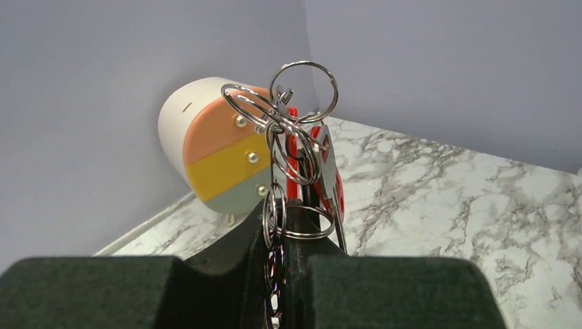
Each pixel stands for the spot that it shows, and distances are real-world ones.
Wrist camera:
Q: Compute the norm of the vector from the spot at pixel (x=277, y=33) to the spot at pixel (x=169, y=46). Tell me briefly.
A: About 299 mm.
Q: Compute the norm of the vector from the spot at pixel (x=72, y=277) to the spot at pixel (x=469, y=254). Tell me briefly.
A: About 532 mm.
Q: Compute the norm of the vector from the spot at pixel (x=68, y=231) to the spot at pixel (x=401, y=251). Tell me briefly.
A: About 609 mm.
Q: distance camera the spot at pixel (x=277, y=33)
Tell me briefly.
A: It's roughly 770 mm from the lens.
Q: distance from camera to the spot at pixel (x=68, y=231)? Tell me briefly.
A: Roughly 560 mm.
